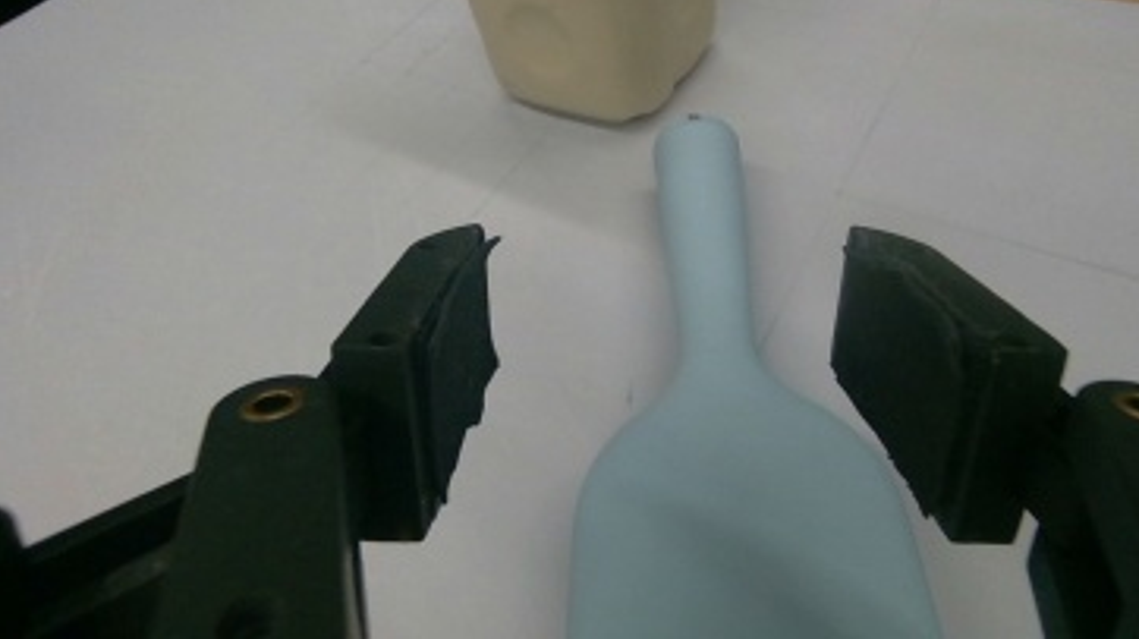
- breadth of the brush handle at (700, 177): 1.0 inches.
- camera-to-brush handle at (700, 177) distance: 8.6 inches.
